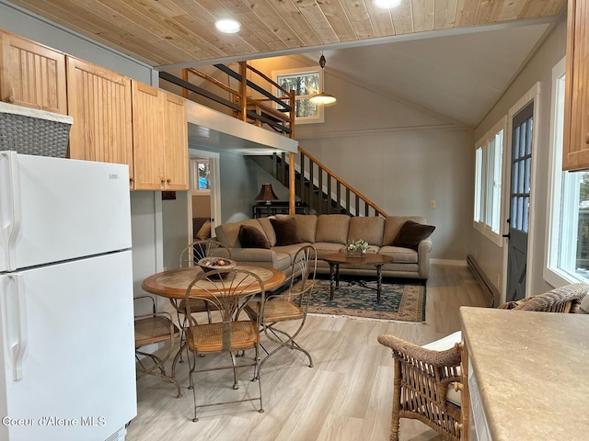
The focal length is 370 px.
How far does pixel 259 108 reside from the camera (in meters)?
6.70

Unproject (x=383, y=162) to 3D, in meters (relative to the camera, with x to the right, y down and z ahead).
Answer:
(1.76, -1.16, 7.25)

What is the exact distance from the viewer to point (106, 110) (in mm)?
2242

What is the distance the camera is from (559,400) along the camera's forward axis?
2.65ft

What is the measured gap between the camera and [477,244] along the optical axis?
5.95 m

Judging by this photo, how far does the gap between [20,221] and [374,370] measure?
242 cm

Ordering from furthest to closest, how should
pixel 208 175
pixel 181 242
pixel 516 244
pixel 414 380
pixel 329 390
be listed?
1. pixel 208 175
2. pixel 181 242
3. pixel 516 244
4. pixel 329 390
5. pixel 414 380

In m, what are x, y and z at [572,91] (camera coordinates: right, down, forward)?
(1.09, -0.51, 1.43)

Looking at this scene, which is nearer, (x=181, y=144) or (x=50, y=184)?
(x=50, y=184)

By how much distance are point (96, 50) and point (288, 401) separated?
8.88 feet

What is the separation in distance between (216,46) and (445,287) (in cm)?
437

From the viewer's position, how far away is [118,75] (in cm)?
234

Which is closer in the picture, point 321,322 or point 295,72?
point 321,322

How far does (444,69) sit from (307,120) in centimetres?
365

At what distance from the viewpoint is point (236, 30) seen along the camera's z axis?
2.34 meters

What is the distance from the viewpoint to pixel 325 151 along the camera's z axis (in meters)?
7.64

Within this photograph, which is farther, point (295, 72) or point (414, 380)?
point (295, 72)

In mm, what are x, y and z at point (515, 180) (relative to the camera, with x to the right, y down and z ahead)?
(2160, -391, 3566)

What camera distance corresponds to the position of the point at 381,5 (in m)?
2.01

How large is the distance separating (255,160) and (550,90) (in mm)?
5963

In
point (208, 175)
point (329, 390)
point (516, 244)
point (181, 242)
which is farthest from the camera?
point (208, 175)

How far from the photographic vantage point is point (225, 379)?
2.70 meters

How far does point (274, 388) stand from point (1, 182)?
2.01 m
